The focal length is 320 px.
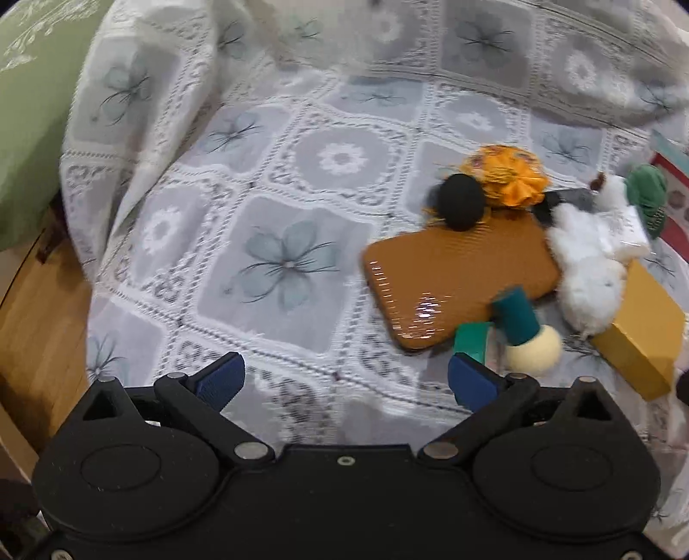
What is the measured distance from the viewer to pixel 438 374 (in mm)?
184

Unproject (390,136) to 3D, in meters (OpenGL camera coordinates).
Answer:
(0.043, 0.147, -0.302)

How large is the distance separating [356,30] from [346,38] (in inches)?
0.79

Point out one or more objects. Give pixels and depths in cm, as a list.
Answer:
- fluffy white plush toy [590,275]: 16.5 cm

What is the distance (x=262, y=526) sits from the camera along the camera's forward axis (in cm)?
4.0

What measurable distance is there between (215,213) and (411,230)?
0.157m

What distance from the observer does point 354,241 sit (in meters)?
0.234

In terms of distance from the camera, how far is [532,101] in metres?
0.303

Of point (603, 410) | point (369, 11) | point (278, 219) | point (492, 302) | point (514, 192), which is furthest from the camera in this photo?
point (369, 11)

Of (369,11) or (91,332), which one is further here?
(369,11)

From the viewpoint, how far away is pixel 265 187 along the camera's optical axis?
26.0cm

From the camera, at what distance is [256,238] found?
9.16 inches

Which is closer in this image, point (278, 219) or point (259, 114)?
point (278, 219)

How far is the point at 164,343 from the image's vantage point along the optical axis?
0.652 feet

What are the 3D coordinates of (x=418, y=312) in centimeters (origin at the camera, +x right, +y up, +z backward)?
(4.2, -1.9, -18.8)

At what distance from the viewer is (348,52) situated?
1.133 ft

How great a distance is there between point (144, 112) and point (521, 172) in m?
0.346

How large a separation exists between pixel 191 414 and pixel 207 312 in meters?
0.147
